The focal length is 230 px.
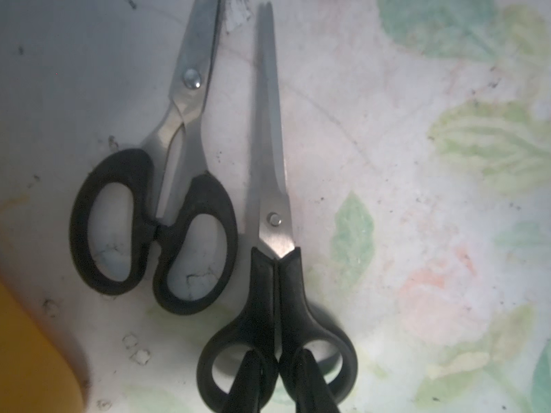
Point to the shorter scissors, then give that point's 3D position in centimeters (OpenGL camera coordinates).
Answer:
(155, 233), at (-4.5, -1.0, -8.7)

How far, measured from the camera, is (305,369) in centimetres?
7.6

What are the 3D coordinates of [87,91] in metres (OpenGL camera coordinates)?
(-0.063, 0.036, -0.081)

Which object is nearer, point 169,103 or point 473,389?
point 169,103

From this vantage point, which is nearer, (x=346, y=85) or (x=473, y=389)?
(x=346, y=85)

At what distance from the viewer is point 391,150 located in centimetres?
8.7

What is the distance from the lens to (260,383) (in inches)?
3.41

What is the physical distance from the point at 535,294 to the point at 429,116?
89 mm

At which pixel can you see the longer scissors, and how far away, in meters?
(272, 214), 0.088 meters

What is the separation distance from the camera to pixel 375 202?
0.090 meters

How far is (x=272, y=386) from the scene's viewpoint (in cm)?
9.0

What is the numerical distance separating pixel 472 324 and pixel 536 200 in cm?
5.4

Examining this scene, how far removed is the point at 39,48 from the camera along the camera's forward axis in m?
0.079

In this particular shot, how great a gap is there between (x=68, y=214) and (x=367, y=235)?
0.376 feet

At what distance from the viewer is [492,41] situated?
0.268ft

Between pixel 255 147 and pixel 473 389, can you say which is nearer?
pixel 255 147

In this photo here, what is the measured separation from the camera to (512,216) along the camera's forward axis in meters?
0.092

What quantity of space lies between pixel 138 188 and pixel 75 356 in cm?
7.7

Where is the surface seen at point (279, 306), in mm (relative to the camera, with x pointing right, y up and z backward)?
(2, -38, -91)
